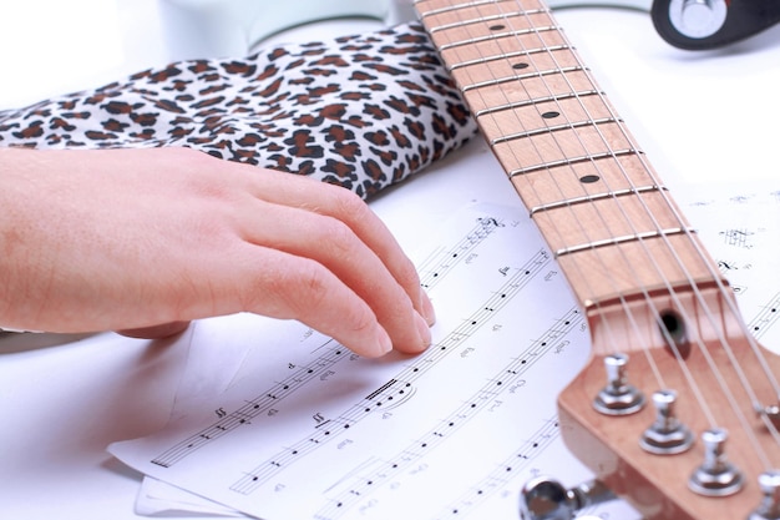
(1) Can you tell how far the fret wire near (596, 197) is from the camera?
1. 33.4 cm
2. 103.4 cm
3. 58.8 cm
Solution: 3
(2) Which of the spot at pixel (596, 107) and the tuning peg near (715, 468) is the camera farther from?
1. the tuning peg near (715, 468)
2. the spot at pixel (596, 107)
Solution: 2
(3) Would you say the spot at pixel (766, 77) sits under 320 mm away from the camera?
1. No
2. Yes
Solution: 1
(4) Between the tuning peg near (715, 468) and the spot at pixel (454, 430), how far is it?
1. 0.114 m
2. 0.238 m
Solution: 1
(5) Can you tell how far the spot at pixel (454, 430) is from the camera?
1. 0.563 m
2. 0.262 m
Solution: 1
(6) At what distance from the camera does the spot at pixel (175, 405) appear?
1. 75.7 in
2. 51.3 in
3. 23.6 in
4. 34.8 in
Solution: 3
